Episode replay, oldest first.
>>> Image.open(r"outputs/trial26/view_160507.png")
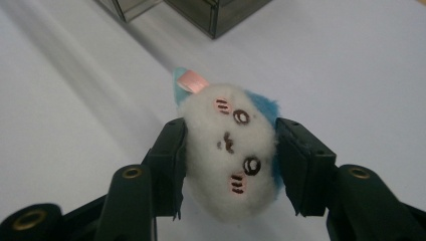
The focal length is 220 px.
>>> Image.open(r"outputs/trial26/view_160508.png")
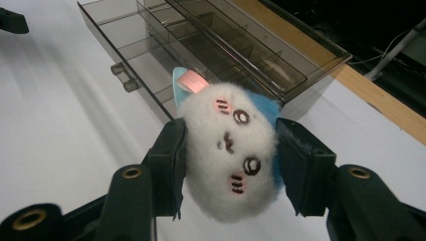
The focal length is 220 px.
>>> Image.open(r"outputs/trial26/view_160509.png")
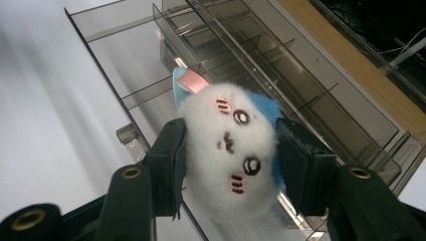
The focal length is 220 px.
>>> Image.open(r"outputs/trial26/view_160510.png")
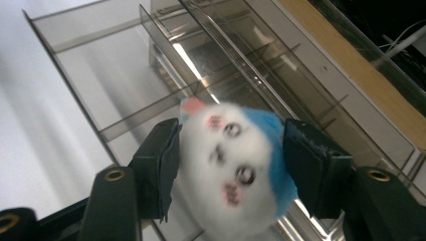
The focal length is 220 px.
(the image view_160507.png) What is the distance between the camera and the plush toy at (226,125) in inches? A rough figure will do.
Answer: 3 inches.
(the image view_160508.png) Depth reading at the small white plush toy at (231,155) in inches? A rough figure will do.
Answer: 3 inches.
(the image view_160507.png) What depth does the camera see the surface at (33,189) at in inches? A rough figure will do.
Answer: 6 inches.
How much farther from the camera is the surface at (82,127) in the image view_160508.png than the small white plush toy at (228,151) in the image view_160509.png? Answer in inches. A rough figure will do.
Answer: 7 inches.
